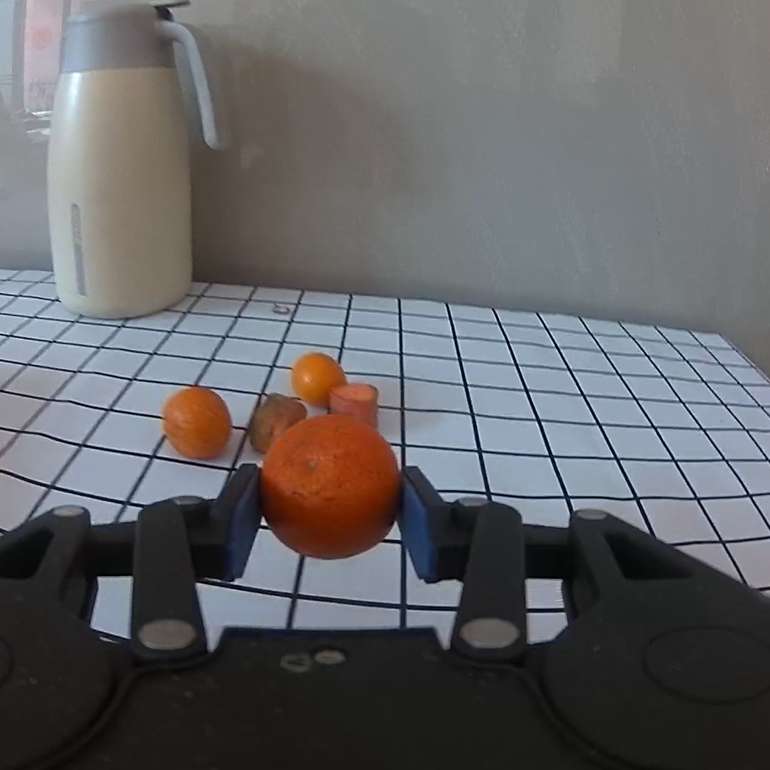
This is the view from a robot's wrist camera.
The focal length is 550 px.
Q: Suppose the small orange fruit near (198, 427) moved straight down the image without any sideways drift. Would it end up in the left half of the frame?
1: yes 2: no
A: 1
Q: Looking at this photo directly, which side of the picture is the grey lid on, left or right?
1: left 2: right
A: 1
Q: Someone facing the camera is told to glance toward the grey lid. With 12 o'clock straight ahead, should they glance nearer 3 o'clock or 9 o'clock?
1: 3 o'clock 2: 9 o'clock
A: 1
Q: Reading the picture as a north-up map, is the grey lid further north than the small orange fruit near (198, 427)?
1: no 2: yes
A: 2
